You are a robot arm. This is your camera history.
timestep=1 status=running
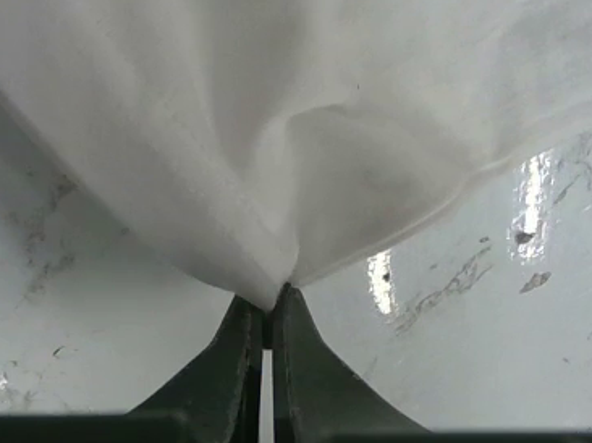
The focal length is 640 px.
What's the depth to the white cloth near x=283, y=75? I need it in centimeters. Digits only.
12.8
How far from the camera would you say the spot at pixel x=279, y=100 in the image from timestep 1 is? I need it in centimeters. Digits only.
13.2
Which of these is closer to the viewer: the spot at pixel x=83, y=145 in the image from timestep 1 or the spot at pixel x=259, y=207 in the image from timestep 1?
spot at pixel x=83, y=145 in the image from timestep 1
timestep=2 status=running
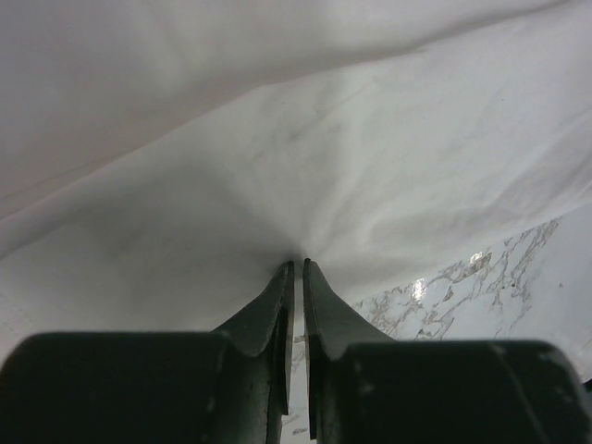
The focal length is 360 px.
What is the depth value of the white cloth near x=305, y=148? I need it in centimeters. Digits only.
12.4
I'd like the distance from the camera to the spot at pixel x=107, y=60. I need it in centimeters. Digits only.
9.1
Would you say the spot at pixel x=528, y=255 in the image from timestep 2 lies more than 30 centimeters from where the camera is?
Nope
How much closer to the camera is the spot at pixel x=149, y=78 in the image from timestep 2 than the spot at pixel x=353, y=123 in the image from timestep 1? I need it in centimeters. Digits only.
4.6
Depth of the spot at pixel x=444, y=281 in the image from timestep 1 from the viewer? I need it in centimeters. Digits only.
19.3
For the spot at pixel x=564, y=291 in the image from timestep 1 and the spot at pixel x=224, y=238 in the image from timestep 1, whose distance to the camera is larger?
spot at pixel x=564, y=291 in the image from timestep 1
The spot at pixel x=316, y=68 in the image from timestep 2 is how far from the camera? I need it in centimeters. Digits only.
11.1
